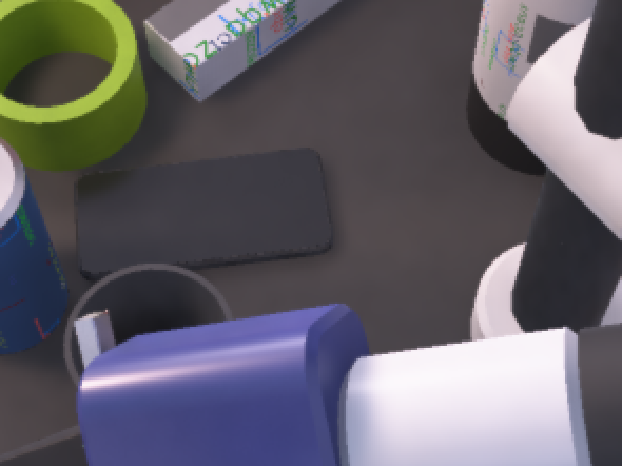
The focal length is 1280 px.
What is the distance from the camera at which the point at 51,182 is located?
2.409ft

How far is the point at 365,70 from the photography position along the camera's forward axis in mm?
772

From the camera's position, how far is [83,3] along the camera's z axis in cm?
73.8

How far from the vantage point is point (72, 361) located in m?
0.56

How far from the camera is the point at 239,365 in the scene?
0.30 meters

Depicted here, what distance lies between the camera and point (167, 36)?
74.3cm

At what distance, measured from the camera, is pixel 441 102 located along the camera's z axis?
76.0cm
